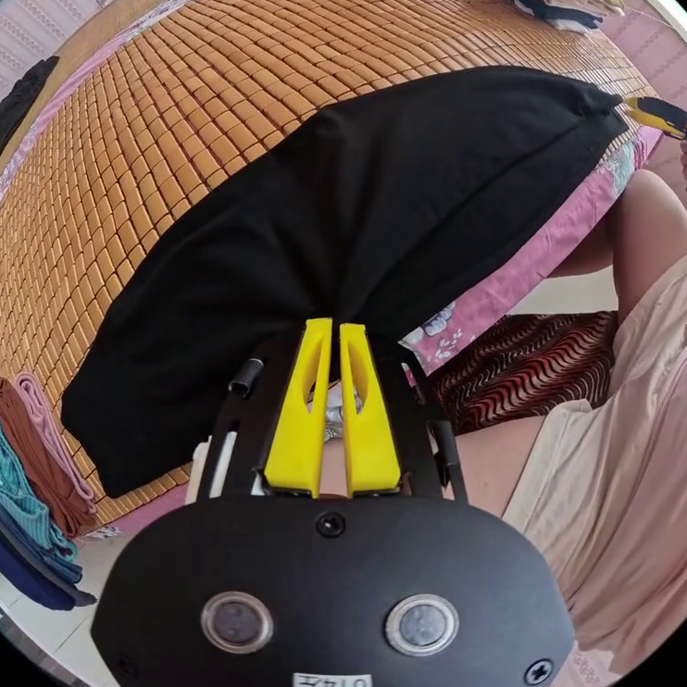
Query: Work out how far pixel (359, 520) is from the camera's viewpoint. No need to be exact.
Result: 5 centimetres.
Query: Pixel (250, 131) and pixel (297, 429): which one is nearer to the camera?
Result: Pixel (297, 429).
Query: From where this photo was taken, how far away is pixel (246, 468)? No need to be exact.
Result: 6 centimetres.
Query: distance from camera to pixel (389, 419)? No need to be exact.
Result: 8 centimetres.
Query: I'd like the distance from the camera to pixel (367, 446). No need to be exact.
Result: 7 centimetres.
Query: In this picture, how far from the camera is pixel (378, 478)? No need to be exact.
Result: 6 centimetres.
Query: What's the straight distance from pixel (389, 419) over to pixel (250, 131)? No need to be exact.
Result: 30 centimetres.
